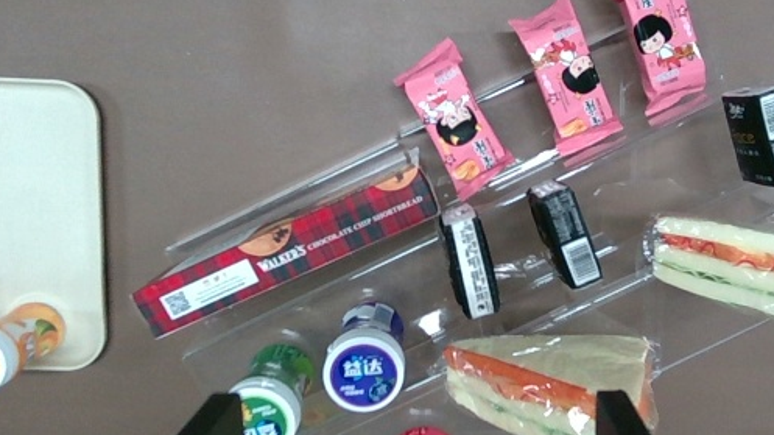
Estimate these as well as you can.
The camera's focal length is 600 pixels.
If you ran np.flipud on the photo, which side would the upright boxes at <567, 237> appear on, left or right?
right

Suppose the image is cut down the middle and the two halves trade places. Would the shorter orange-layered sandwich at <550, 385> then sit in the right-hand half?
no

